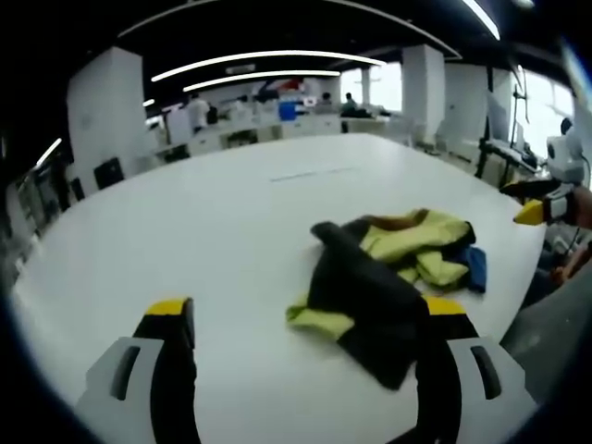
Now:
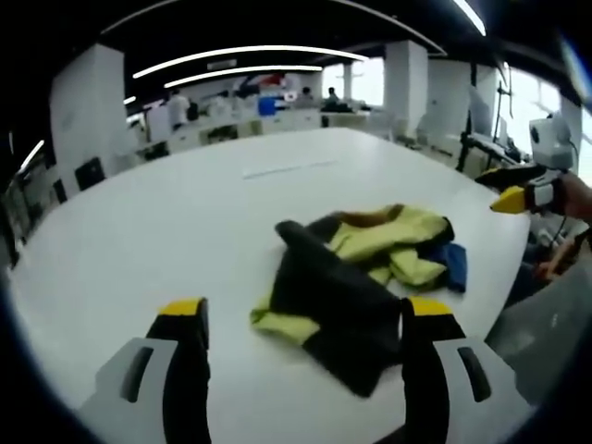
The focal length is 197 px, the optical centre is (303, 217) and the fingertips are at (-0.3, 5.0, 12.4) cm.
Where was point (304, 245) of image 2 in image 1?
[341, 244]
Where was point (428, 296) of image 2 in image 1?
[450, 296]
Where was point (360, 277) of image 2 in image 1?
[390, 276]
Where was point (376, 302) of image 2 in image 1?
[407, 302]
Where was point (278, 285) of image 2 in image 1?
[315, 283]
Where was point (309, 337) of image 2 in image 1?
[344, 332]
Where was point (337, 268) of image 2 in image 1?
[370, 268]
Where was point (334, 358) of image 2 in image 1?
[366, 353]
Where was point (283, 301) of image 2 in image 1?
[320, 298]
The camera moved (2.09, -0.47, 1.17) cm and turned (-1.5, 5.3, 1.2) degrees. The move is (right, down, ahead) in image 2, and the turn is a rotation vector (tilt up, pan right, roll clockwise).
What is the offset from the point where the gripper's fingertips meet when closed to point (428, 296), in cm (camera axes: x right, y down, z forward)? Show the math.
Match in image 1: (450, 296)
Lens distortion: too large to triangulate
Depth ≈ 19.0 cm
Right of the camera ≈ 15.3 cm
Down from the camera ≈ 9.7 cm
From the fingertips = (right, down, depth) − fingertips = (15.3, 9.7, 19.0) − (-0.3, 5.0, 12.4) = (15.6, 4.7, 6.6) cm
Between the fingers? no
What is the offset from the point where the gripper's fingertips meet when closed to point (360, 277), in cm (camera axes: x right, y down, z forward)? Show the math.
Match in image 1: (390, 276)
Lens distortion: too large to triangulate
Depth ≈ 17.6 cm
Right of the camera ≈ 5.4 cm
Down from the camera ≈ 5.7 cm
From the fingertips = (right, down, depth) − fingertips = (5.4, 5.7, 17.6) − (-0.3, 5.0, 12.4) = (5.7, 0.7, 5.2) cm
Between the fingers? no
